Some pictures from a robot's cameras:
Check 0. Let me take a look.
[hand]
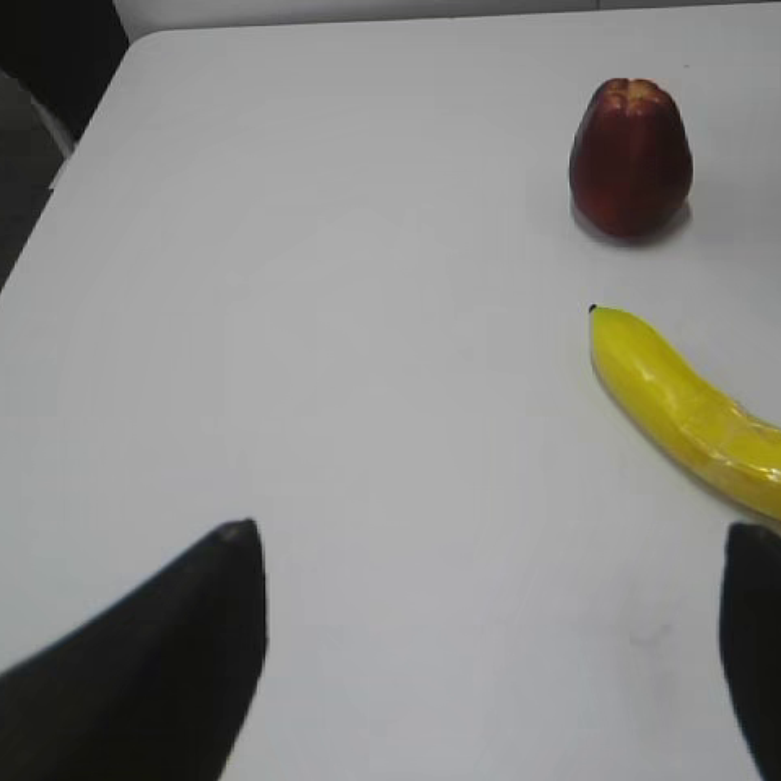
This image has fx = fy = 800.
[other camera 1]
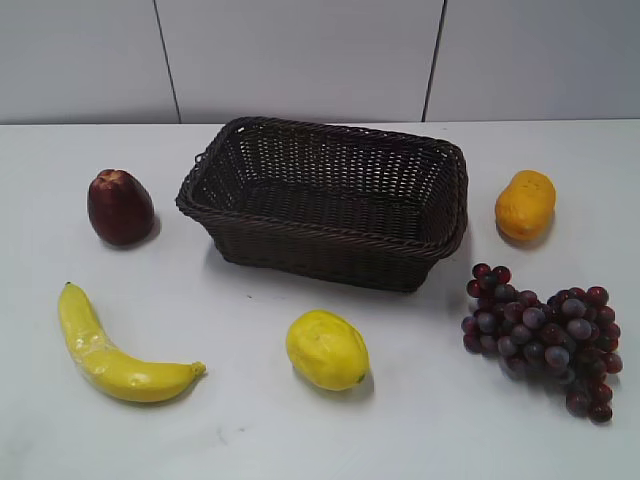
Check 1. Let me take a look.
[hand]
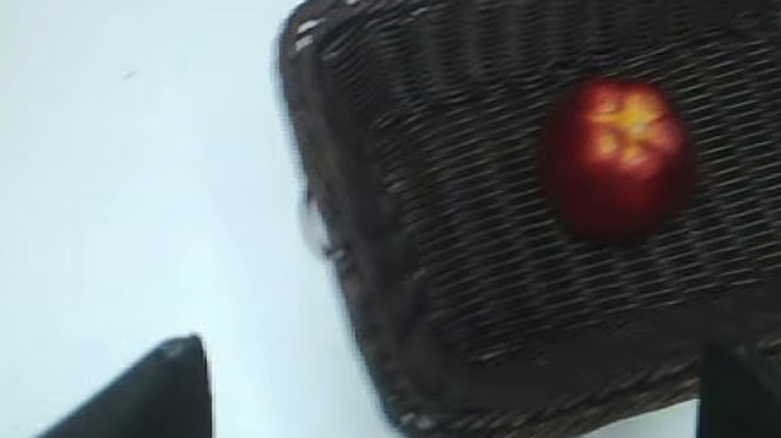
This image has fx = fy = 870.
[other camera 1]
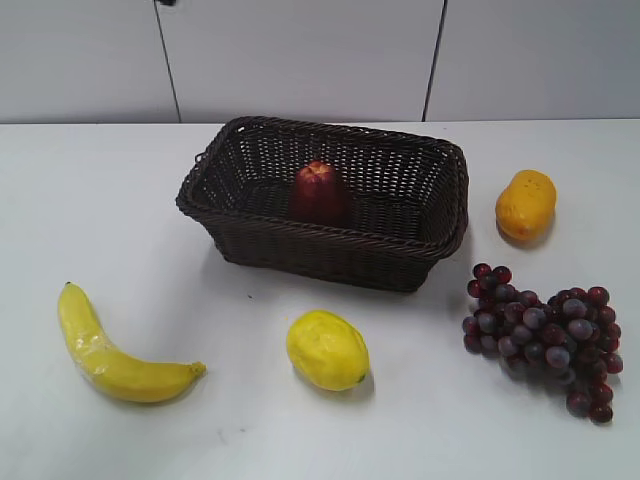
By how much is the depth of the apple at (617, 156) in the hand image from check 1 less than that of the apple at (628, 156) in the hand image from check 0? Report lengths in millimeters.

62mm

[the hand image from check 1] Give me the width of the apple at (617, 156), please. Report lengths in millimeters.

66mm

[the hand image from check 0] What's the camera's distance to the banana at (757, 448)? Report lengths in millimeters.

365mm

